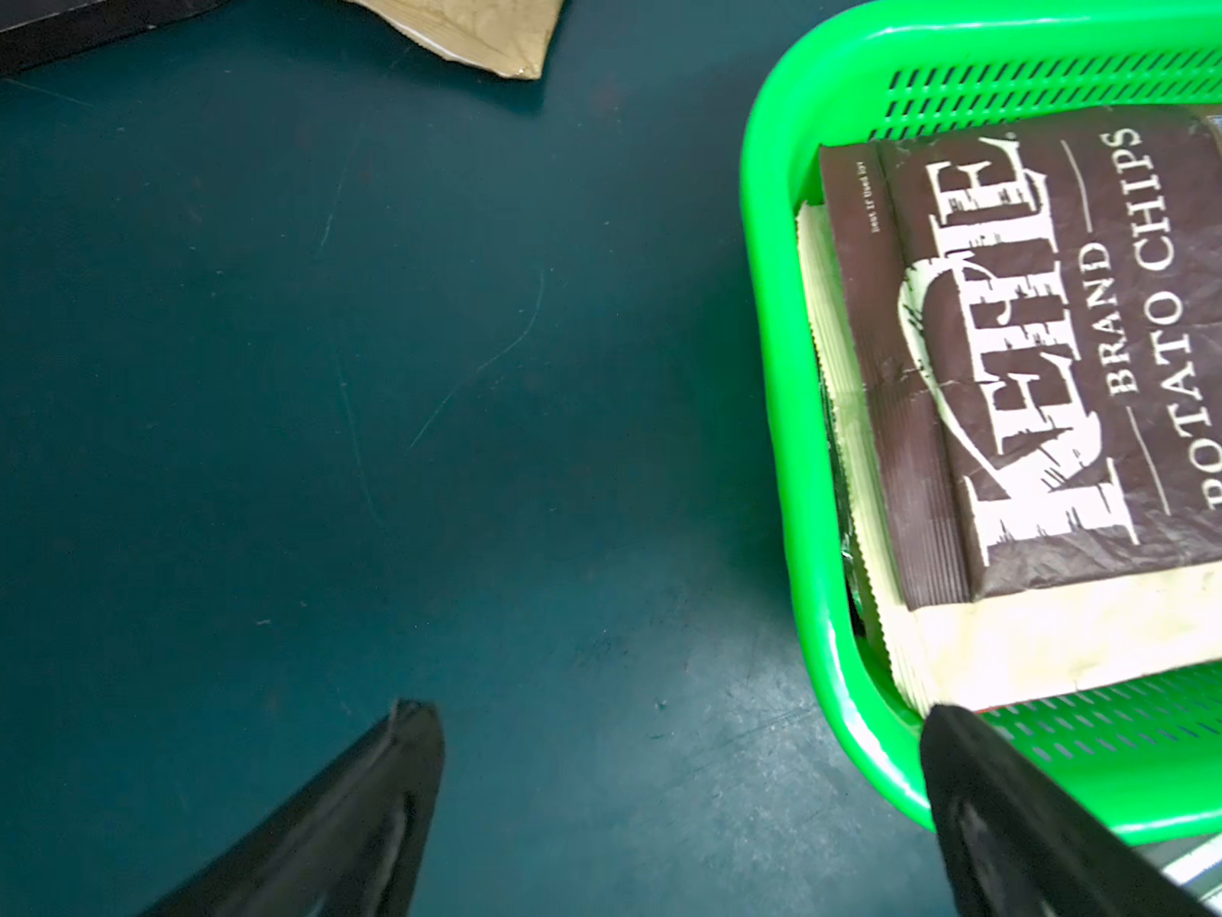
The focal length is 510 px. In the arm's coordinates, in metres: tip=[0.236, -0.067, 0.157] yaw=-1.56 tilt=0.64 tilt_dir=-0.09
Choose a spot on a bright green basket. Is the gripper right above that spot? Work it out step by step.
Bright green basket: pixel (1217, 746)
Spot straight below the gripper: (662, 618)
Offset right in the image ~ 0.173 m
Offset up in the image ~ -0.028 m
Image right, in the arm's axes = (cos(yaw), sin(yaw)) = (cos(-1.56), sin(-1.56)) = (0.011, -1.000)
Image up, in the arm's axes = (-sin(yaw), cos(yaw)) = (1.000, 0.011)
Move = offset right * image right + offset up * image up = 0.173 * (0.011, -1.000) + (-0.028) * (1.000, 0.011) = (-0.026, -0.173) m
New position = tip + move = (0.236, -0.067) + (-0.026, -0.173) = (0.210, -0.240) m
Distance to move = sqrt((-0.026)**2 + (-0.173)**2) = 0.175 m
Lined up (within 0.02 m)? 0.175 >= 0.02, so no
